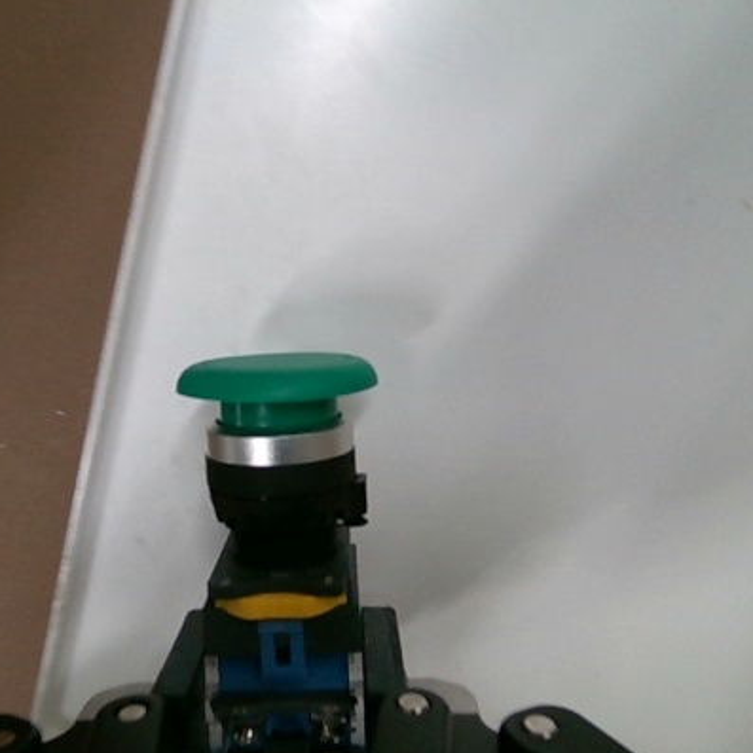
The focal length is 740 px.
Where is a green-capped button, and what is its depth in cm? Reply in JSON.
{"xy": [268, 393], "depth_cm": 12.4}
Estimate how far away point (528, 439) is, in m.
0.181
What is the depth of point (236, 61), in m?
0.168
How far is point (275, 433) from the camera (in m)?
0.125
